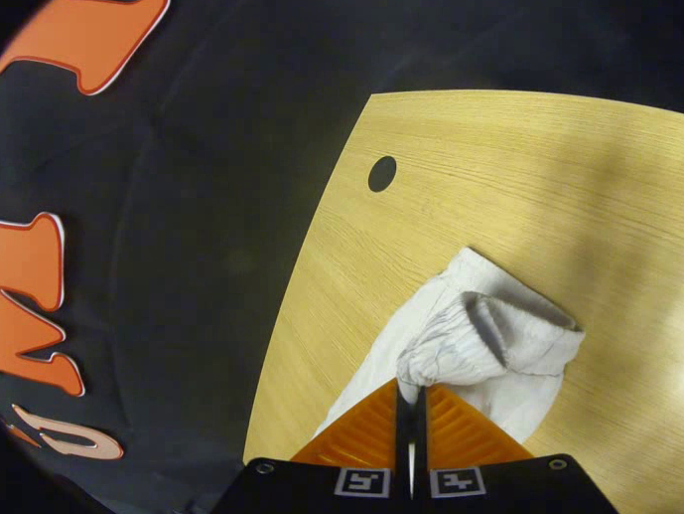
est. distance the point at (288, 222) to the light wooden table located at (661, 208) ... 0.490 m
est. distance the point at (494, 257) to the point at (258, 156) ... 0.370 m
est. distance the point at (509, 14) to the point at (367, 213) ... 0.473 m
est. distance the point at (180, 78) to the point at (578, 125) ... 0.465 m
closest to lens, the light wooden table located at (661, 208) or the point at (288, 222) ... the light wooden table located at (661, 208)
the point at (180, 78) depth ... 0.321 m
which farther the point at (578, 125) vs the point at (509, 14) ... the point at (509, 14)
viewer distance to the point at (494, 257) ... 0.244 m
